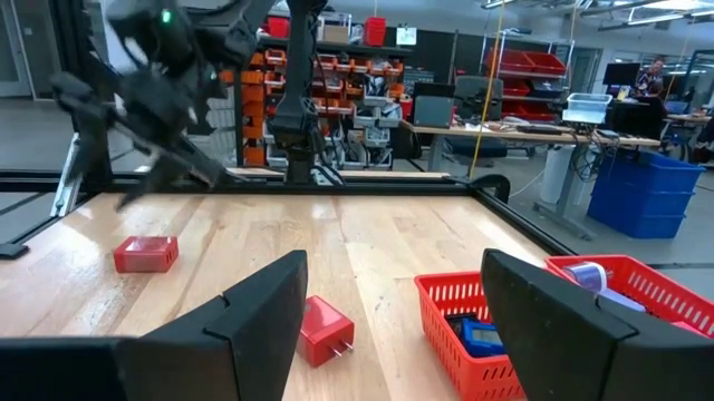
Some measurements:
The off-center distance of the red charger block @ <147, 254> from the gripper centerline is 258mm to the left.
The distance between the lens and the red charger block @ <147, 254> is 419mm.
